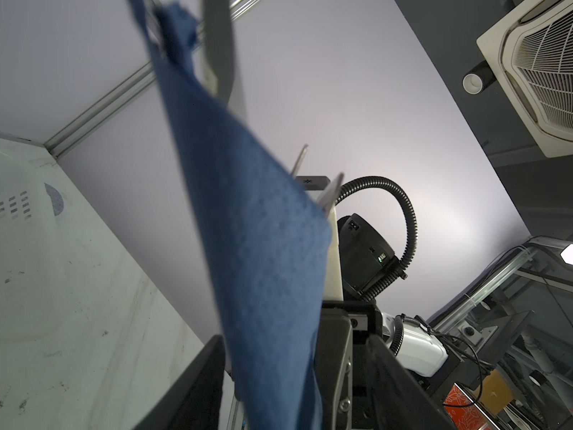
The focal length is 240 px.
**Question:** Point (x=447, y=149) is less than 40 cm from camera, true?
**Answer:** Nope.

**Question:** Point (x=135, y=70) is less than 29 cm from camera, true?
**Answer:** Nope.

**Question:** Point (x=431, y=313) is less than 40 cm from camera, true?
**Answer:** Nope.

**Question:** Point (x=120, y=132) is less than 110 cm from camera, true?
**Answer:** Yep.

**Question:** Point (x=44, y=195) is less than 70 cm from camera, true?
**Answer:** Yep.

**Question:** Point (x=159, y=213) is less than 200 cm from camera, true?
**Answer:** Yep.

